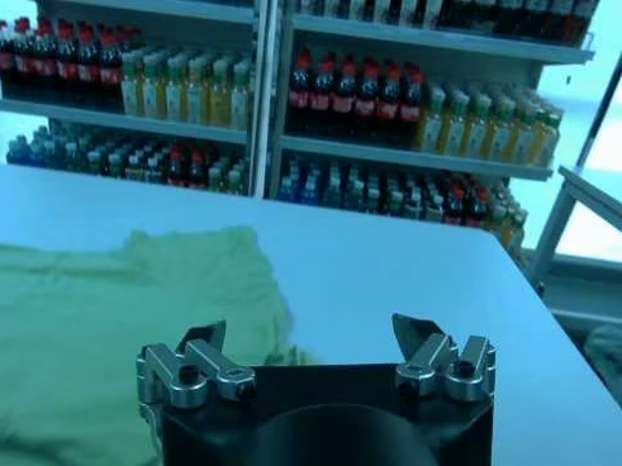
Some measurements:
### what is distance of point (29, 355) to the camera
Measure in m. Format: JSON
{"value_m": 0.375}

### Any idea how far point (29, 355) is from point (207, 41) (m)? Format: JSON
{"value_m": 1.189}

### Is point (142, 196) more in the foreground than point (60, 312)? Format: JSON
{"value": false}

